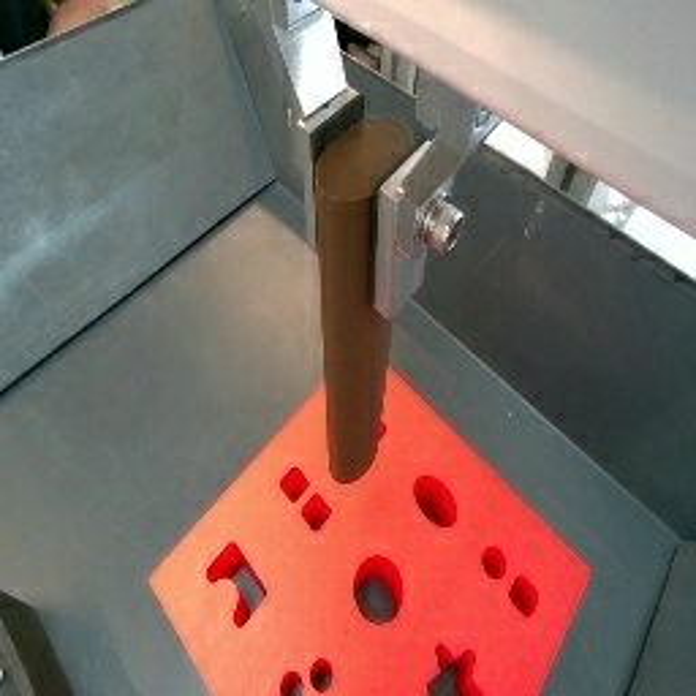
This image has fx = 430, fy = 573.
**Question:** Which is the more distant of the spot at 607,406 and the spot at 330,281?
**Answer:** The spot at 607,406

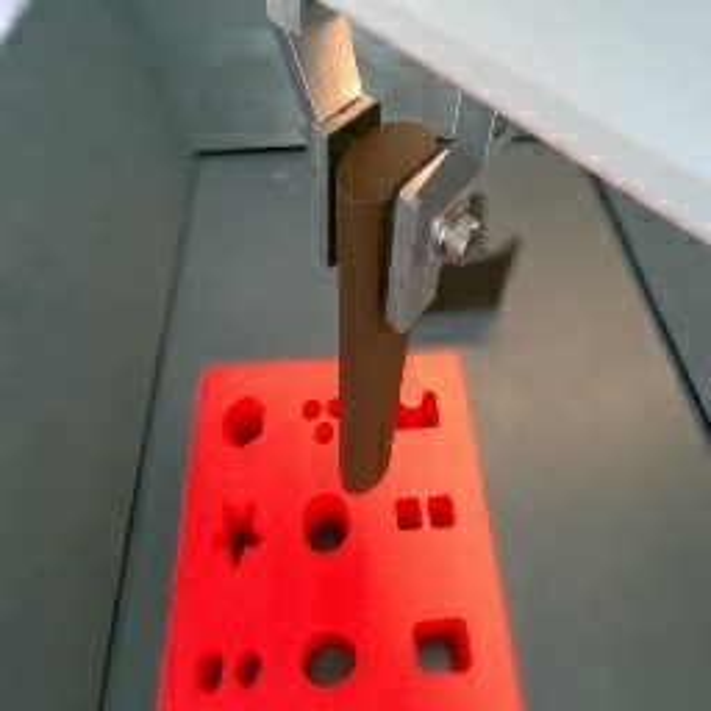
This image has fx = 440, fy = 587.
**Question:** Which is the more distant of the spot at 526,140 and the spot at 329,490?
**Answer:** The spot at 526,140

